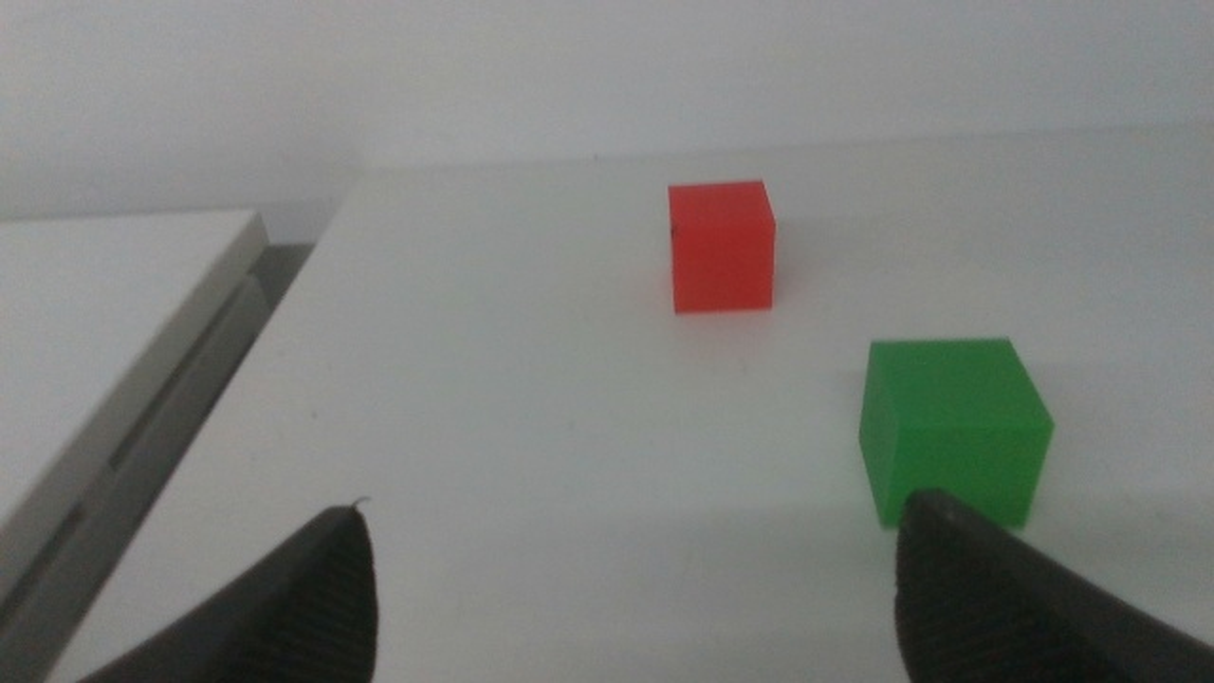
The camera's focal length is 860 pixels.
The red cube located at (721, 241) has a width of 50 mm.
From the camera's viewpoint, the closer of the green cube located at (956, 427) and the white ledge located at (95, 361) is the green cube.
